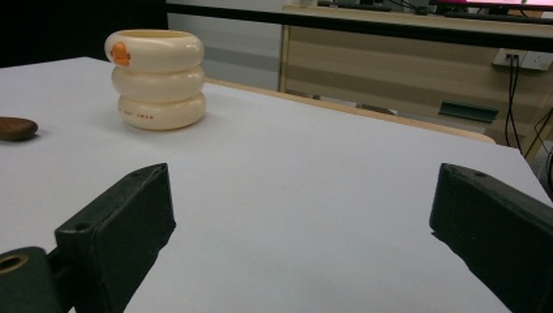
- the cream ribbed cup @ [157, 78] aperture needed: 10 centimeters.
- the cream ribbed cup @ [157, 78] to the brush handle @ [16, 128] dist: 14 centimeters.
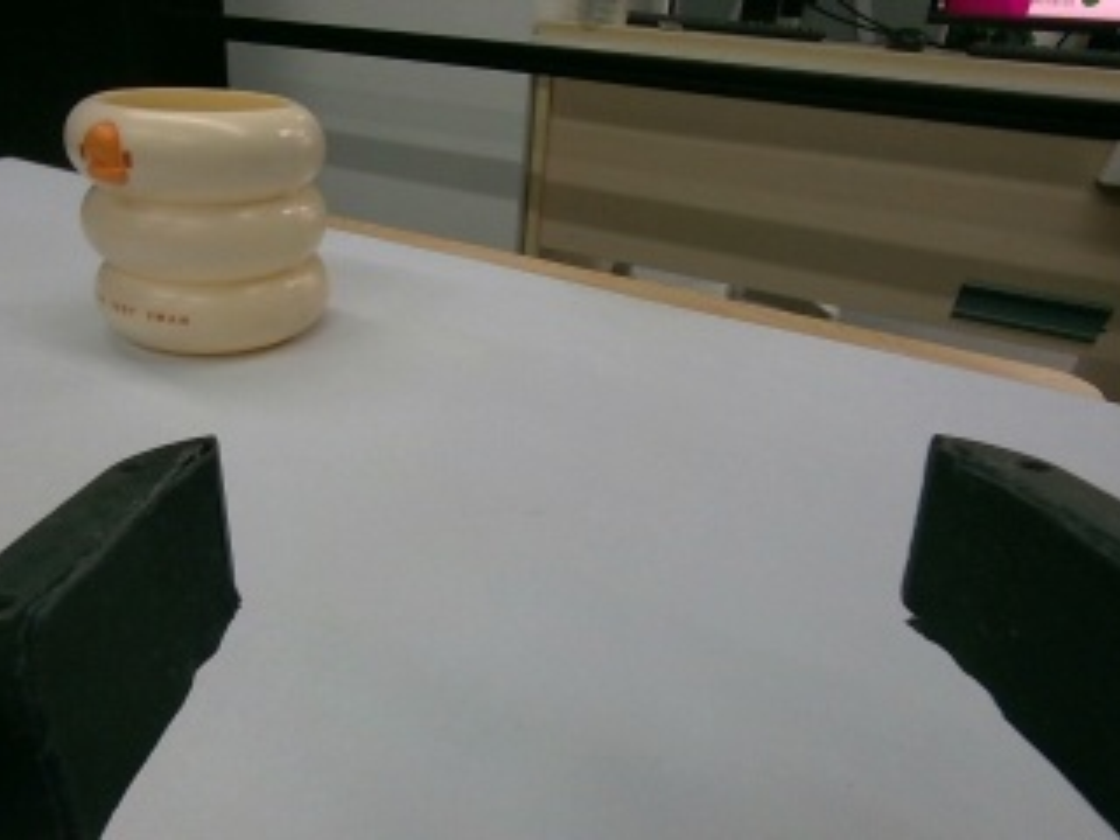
- the cup @ [208, 211] aperture needed: 10 centimeters.
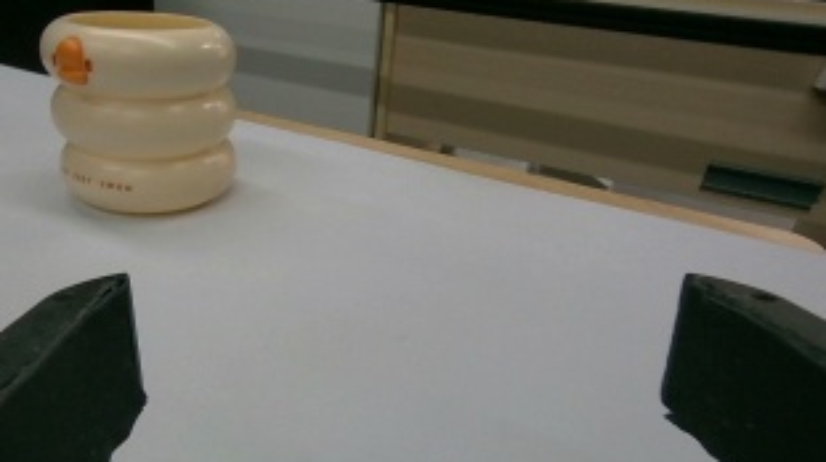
- the cream cup @ [144, 107] aperture needed: 10 centimeters.
